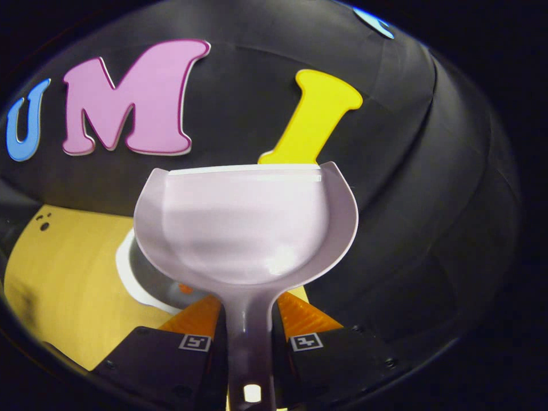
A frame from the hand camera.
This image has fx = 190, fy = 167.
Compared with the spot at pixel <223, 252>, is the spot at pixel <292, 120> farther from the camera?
Yes

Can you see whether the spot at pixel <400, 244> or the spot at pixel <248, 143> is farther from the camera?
The spot at pixel <400, 244>

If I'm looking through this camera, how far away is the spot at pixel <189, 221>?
Roughly 15.5cm

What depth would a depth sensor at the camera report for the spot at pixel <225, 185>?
Roughly 16.9cm

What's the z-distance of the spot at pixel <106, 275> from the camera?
Roughly 22.7cm

